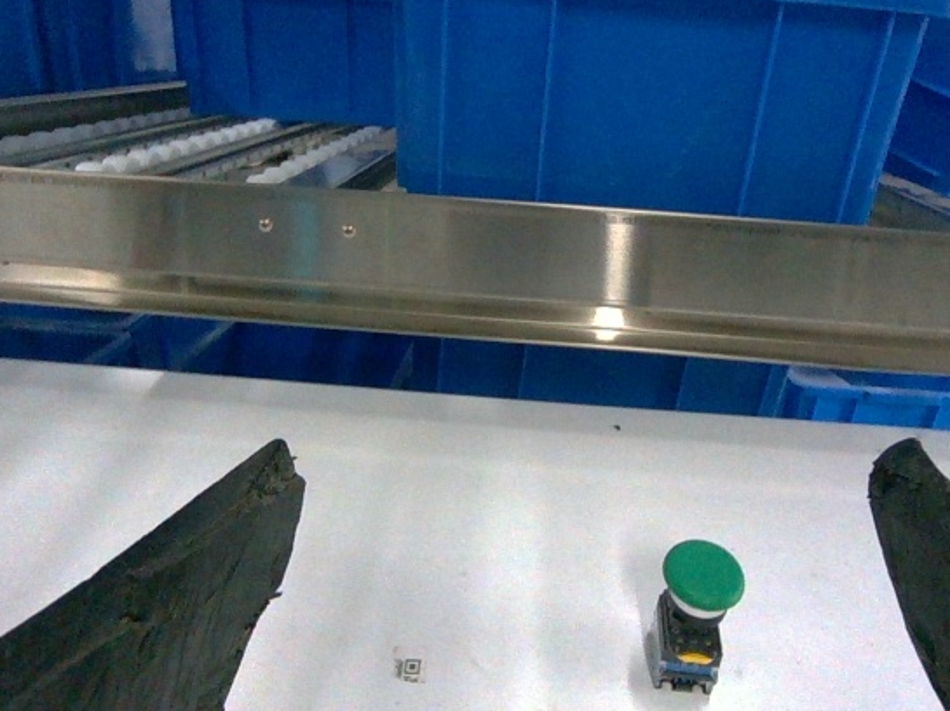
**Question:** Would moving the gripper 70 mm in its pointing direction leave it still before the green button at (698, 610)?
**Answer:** yes

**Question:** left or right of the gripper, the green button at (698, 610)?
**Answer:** right

